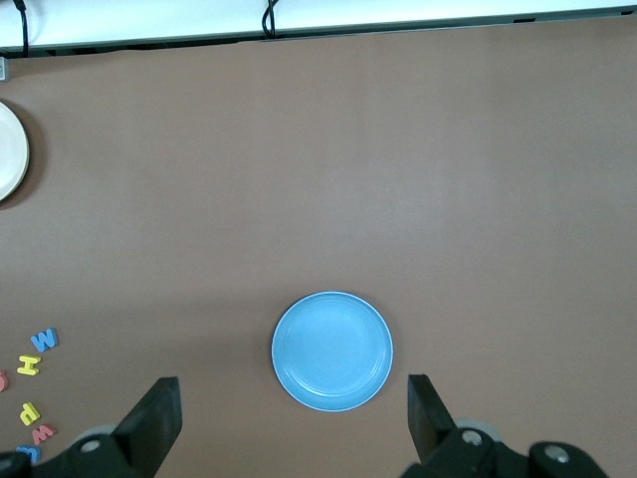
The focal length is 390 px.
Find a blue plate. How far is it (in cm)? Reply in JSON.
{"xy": [332, 349], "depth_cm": 64.6}
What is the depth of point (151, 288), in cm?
66.0
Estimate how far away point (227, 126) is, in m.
0.659
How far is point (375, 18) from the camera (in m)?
0.650
